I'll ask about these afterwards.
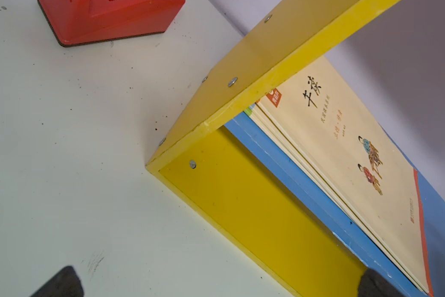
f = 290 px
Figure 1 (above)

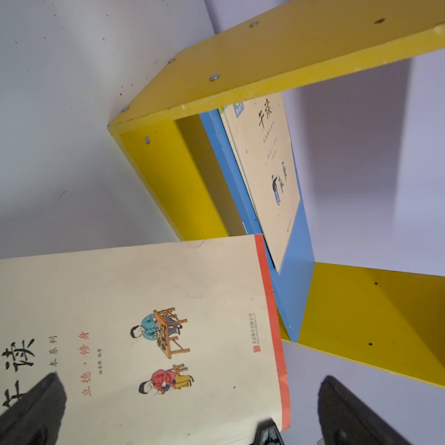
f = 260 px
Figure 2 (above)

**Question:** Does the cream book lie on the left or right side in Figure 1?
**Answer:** Right

